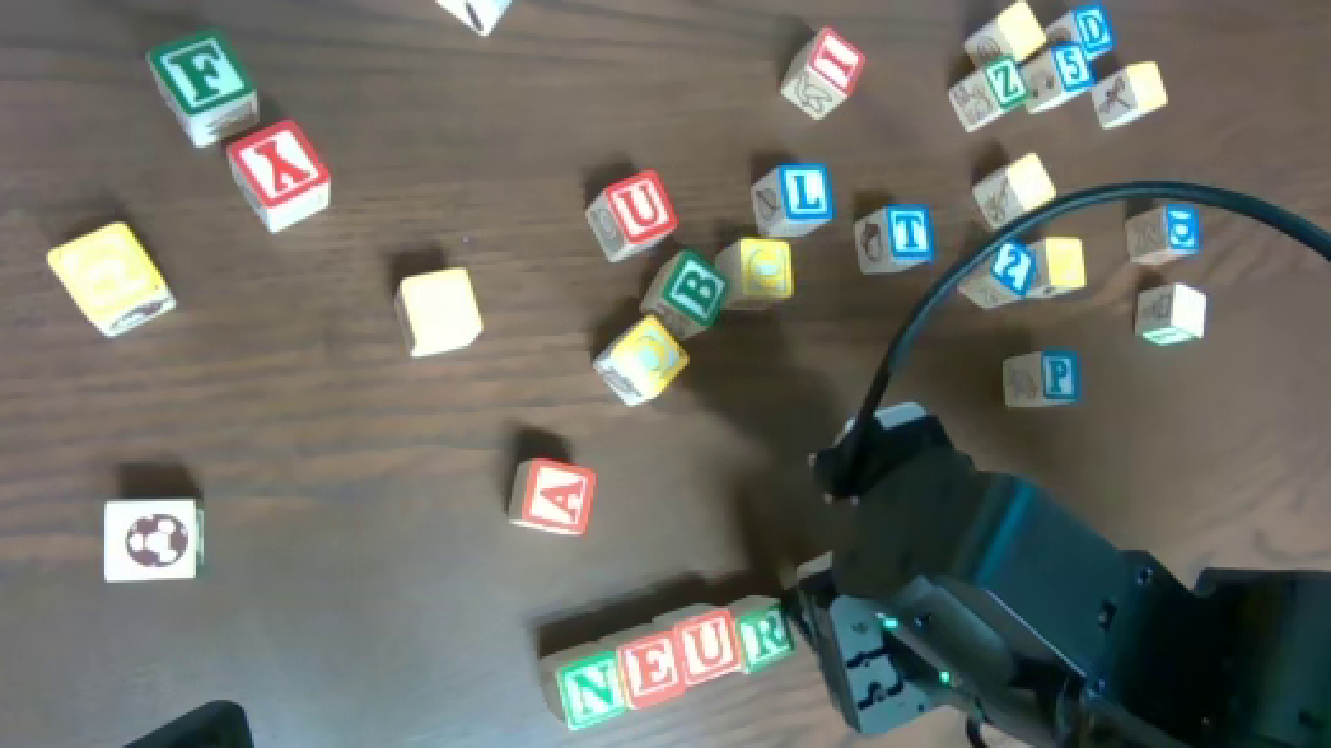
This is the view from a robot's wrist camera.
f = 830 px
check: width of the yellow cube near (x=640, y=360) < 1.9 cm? Nope
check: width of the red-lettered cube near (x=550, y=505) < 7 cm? Yep
